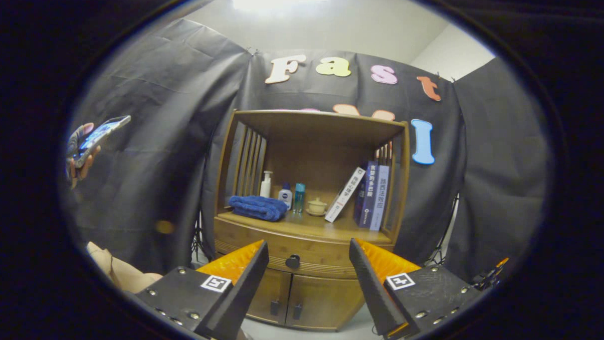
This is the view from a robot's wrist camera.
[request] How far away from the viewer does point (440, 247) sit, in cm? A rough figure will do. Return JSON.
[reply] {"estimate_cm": 67}
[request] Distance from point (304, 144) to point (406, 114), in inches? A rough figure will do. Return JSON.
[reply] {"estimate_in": 24}
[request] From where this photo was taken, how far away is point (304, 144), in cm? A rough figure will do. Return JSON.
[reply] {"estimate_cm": 78}
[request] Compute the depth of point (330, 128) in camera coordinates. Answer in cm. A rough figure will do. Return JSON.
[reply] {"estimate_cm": 54}
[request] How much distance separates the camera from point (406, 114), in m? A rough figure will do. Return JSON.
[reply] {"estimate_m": 0.73}
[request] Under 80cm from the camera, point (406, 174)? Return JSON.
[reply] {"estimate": true}
